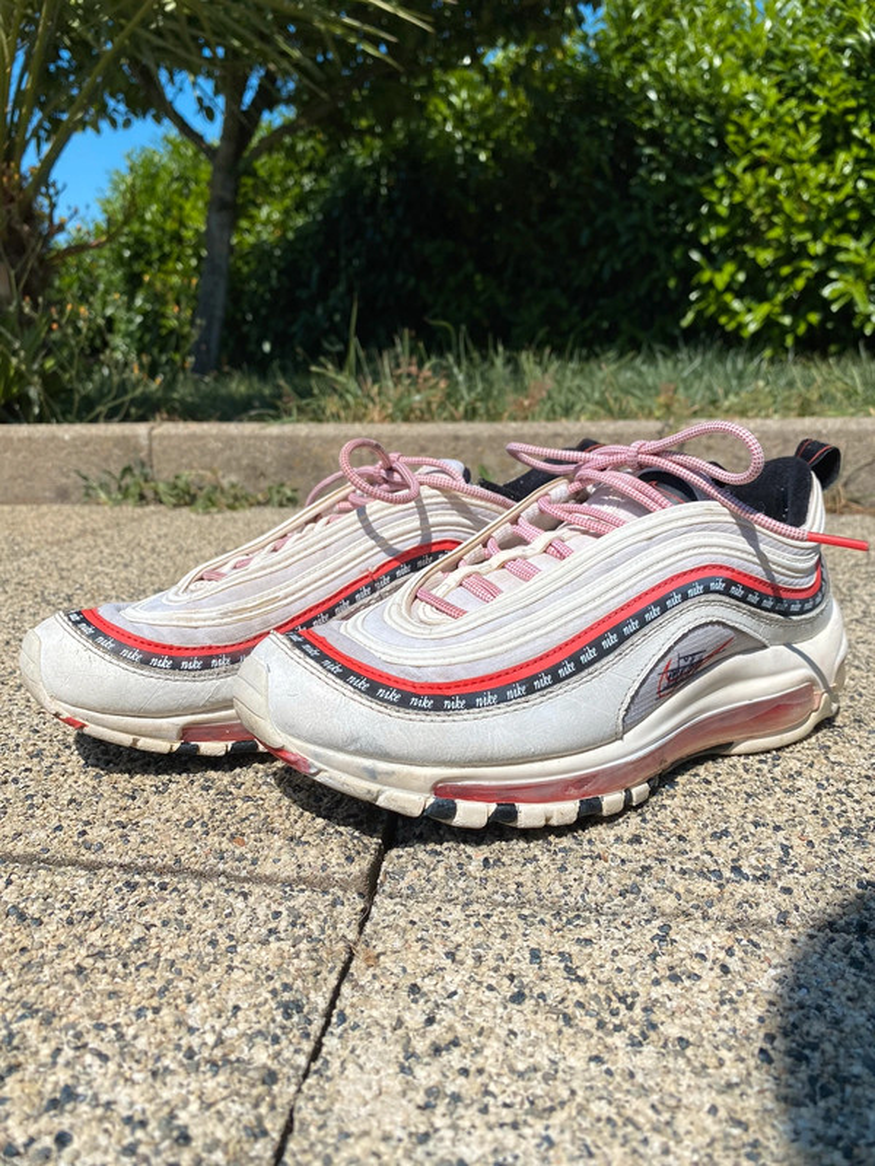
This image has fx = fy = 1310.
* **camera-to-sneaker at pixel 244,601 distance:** 22.7 inches.
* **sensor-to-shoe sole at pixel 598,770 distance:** 20.7 inches.
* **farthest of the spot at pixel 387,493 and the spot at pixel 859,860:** The spot at pixel 387,493.
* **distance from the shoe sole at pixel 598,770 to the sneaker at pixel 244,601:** 6.7 inches.
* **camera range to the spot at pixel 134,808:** 21.4 inches.
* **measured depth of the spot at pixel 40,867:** 19.8 inches.
